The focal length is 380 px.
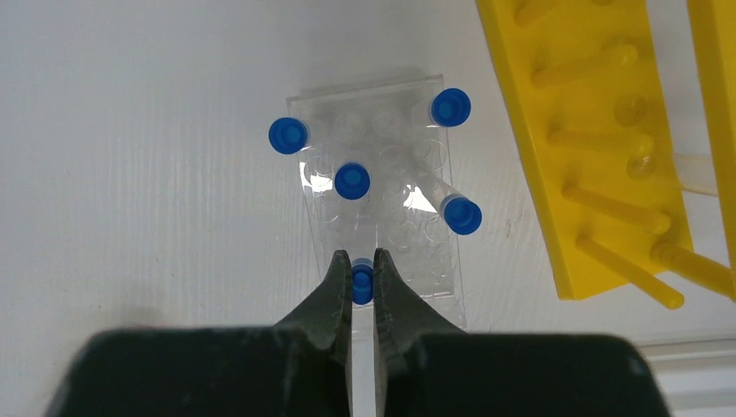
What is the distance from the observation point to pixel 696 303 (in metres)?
0.239

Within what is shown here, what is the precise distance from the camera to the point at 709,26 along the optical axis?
4.74 inches

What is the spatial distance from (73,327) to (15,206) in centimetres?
8.3

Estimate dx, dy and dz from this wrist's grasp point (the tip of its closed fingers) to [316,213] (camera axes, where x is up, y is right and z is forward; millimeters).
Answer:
(17, -30, 75)

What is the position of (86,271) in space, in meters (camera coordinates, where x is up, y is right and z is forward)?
(-0.037, -0.177, 0.233)

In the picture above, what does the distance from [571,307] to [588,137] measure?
121mm

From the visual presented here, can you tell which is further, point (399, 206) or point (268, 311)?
point (268, 311)

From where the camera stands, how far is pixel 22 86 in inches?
8.21

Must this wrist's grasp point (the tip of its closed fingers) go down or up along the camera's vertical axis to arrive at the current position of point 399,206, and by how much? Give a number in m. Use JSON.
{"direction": "up", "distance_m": 0.021}

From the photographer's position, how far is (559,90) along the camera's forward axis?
0.644ft

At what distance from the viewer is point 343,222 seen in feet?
0.736

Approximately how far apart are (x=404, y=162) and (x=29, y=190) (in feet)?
0.732

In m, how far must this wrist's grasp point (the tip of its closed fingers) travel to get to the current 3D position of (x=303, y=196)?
0.087

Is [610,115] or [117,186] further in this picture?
[117,186]

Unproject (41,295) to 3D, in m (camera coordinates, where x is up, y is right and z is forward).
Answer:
(-0.053, -0.208, 0.236)

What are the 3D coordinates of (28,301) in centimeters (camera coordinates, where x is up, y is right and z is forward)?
(-5.7, -21.7, 23.7)

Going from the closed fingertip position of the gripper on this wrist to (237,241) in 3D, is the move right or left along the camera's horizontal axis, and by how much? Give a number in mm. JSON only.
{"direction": "left", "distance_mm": 79}

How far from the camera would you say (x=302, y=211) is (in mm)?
225

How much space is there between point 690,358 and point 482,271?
14.6cm

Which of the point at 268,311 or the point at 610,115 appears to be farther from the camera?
the point at 268,311

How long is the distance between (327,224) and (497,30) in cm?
14.0

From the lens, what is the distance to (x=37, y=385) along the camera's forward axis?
0.250 meters

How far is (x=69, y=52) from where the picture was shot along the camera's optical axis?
205 mm

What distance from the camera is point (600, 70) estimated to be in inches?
5.71

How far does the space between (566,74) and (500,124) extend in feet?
0.164
